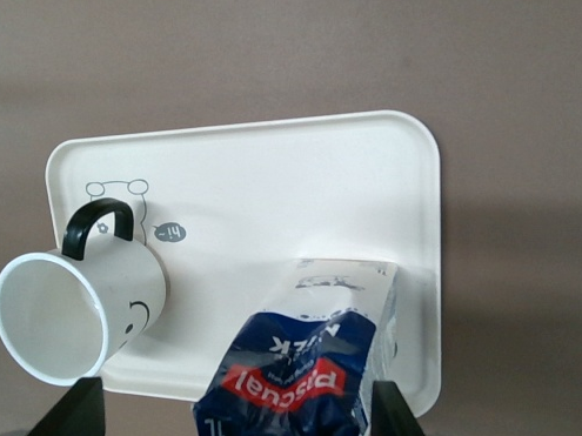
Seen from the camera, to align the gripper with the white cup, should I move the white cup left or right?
right
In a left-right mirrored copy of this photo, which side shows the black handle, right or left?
right
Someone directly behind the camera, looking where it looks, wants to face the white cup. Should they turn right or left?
left
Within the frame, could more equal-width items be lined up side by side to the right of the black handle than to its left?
yes
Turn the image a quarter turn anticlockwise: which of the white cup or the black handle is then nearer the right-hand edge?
the white cup
